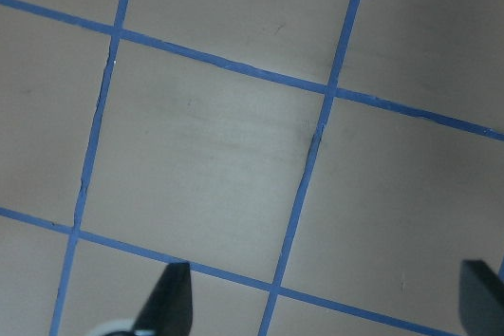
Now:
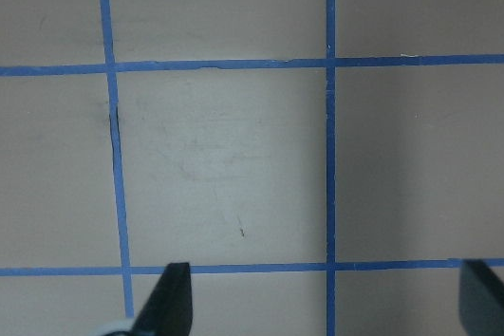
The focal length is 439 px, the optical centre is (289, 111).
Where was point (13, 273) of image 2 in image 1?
[163, 259]
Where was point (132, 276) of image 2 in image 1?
[278, 297]
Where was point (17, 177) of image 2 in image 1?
[201, 168]
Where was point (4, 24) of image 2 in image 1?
[242, 19]
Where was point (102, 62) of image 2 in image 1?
[324, 83]
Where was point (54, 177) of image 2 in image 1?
[238, 179]
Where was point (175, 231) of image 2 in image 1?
[336, 264]
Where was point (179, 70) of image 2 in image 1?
[396, 113]
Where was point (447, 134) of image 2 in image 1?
out of view
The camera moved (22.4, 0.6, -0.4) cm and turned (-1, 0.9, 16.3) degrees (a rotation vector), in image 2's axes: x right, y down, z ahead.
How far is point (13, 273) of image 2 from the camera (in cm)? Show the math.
Same point in image 1: (163, 259)
Lens distortion: small
Without the rotation = (163, 259) rotated by (1, -0.9, -16.3) degrees = (202, 281)
Parallax in x = 202 − 13 = 189 px
Pixels from centre = 202 − 289 = -87 px
Depth = (focal length × move right − pixels from centre × move ahead) / parallax = (439 × 22.4 − (-87) × (-0.4)) / 189 = (9833.6 − 34.8) / 189 = 9798.8 / 189 = 51.8 cm
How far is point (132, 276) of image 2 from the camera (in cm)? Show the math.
Same point in image 1: (278, 297)
Lens distortion: small
Without the rotation = (278, 297) rotated by (1, -0.9, -16.3) degrees = (322, 285)
Parallax in x = 322 − 132 = 190 px
Pixels from centre = 322 − 289 = 33 px
Depth = (focal length × move right − pixels from centre × move ahead) / parallax = (439 × 22.4 − 33 × (-0.4)) / 190 = (9833.6 − (-13.2)) / 190 = 9846.8 / 190 = 51.8 cm
